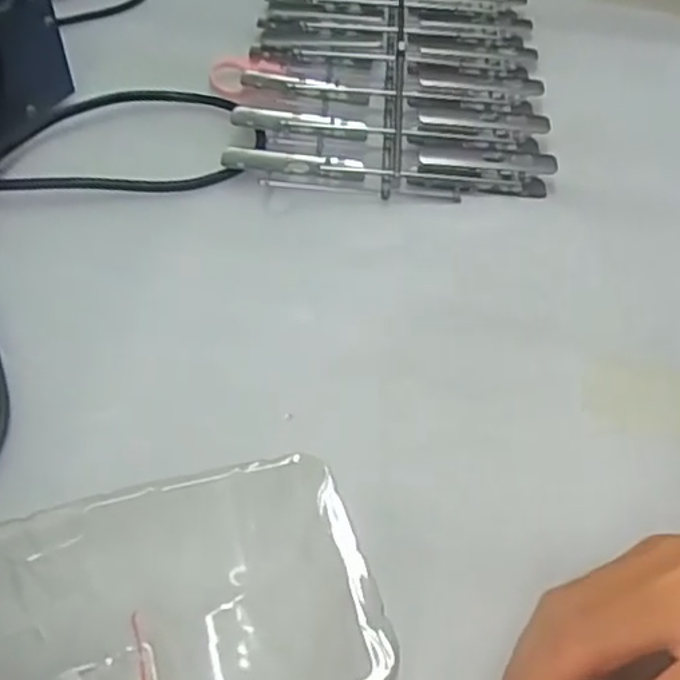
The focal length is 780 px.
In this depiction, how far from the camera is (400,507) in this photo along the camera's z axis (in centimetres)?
31.2

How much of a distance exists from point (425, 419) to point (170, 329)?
4.93 inches

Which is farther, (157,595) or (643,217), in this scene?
(643,217)

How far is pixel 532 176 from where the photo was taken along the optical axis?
0.43 meters

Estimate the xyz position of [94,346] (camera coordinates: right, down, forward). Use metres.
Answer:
(-0.111, 0.003, 0.365)

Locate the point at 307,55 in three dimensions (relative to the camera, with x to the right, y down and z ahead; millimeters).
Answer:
(-20, -180, 498)

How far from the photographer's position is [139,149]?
45.7cm

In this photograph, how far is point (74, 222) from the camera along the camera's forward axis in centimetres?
41.3

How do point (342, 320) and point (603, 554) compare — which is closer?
point (603, 554)

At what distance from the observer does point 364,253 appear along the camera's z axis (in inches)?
15.68

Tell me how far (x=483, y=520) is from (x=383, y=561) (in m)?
0.04

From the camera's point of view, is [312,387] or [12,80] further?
[12,80]

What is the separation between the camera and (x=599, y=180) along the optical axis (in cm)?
45.3

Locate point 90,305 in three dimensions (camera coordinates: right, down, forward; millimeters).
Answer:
(-118, -16, 380)

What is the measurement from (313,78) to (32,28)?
0.16m

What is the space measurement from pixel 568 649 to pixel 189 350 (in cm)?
21.0

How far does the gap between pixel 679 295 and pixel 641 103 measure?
155mm

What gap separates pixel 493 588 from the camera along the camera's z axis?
0.29 metres

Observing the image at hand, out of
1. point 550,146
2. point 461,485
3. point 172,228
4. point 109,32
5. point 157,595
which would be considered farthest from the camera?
point 109,32

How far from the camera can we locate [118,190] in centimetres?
42.4

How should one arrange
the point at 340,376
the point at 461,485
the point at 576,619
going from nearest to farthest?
1. the point at 576,619
2. the point at 461,485
3. the point at 340,376

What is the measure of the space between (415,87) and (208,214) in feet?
0.53

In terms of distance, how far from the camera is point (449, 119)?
0.46m
